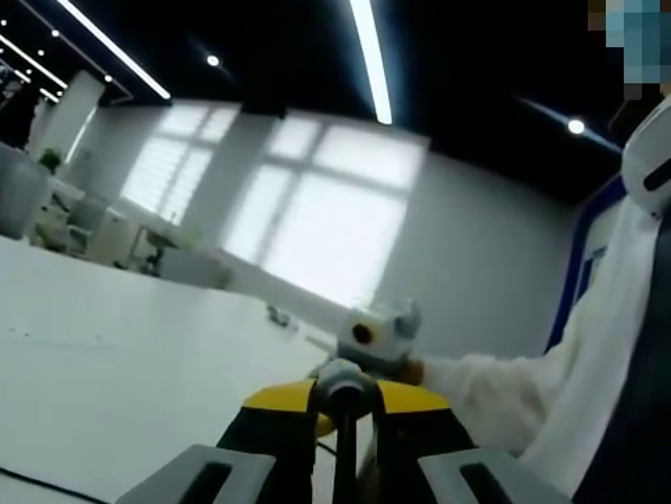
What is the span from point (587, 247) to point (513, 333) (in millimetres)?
949

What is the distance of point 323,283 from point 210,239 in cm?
129.2

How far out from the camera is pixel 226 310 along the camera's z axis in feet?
4.468

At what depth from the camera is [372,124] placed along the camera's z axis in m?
2.681

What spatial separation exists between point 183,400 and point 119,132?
514.4 centimetres

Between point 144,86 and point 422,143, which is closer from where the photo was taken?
point 422,143

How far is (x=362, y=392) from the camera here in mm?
101

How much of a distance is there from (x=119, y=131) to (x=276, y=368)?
503.3cm

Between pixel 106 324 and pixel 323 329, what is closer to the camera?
pixel 106 324

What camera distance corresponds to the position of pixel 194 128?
320.5cm

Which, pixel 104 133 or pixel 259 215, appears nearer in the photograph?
pixel 259 215

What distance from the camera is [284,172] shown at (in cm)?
276.5

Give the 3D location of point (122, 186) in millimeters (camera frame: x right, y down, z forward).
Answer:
(-3067, -921, 3335)

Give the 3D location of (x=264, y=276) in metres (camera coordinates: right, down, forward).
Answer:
(-0.649, 0.227, 2.608)

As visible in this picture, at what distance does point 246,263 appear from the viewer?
2671 mm

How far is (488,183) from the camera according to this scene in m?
2.318

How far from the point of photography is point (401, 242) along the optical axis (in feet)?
7.875

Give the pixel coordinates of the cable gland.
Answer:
[343,388]
